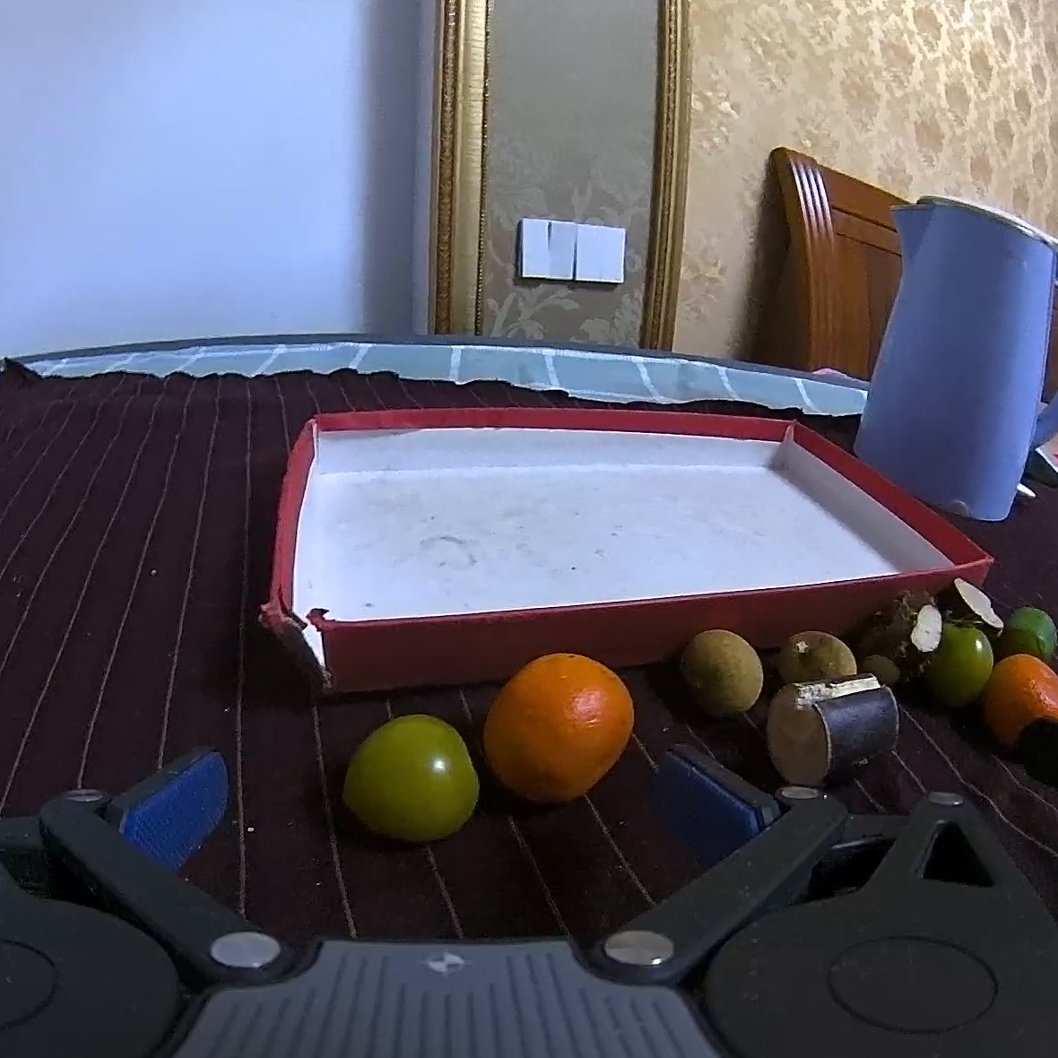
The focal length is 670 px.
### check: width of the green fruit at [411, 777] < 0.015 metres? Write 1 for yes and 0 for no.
0

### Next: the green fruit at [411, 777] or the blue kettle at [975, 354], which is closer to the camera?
green fruit

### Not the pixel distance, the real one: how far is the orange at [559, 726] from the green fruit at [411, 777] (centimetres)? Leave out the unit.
3.9

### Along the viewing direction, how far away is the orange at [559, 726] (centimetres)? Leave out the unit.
16.5

